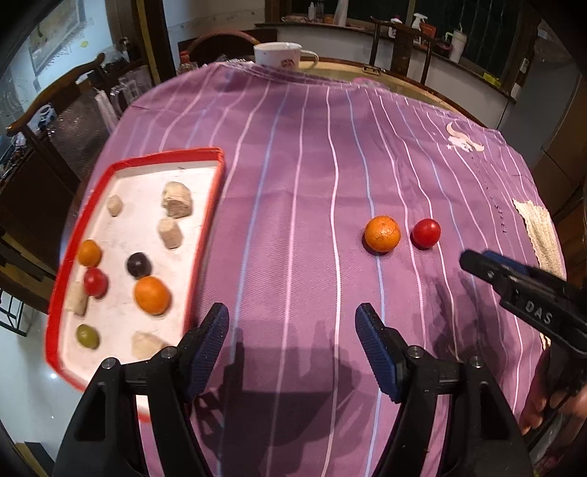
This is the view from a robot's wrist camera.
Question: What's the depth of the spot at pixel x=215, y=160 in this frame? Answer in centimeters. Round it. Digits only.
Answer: 26

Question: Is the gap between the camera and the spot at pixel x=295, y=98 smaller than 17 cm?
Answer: No

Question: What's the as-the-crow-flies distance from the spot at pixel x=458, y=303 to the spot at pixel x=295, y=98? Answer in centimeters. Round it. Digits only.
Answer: 43

